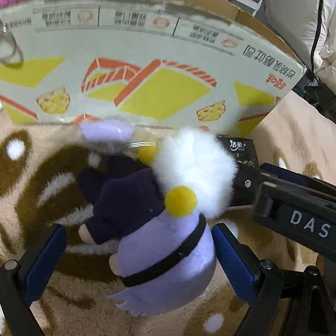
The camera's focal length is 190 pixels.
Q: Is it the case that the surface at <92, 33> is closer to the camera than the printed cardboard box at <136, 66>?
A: Yes.
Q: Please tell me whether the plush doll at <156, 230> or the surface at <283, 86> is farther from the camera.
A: The surface at <283, 86>.
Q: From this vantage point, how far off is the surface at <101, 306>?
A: 10.0 centimeters.
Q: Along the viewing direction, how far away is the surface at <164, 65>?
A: 10.4 centimeters.
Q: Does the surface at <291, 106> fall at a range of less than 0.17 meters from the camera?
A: No.
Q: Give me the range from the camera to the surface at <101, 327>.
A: 9.2 centimeters.
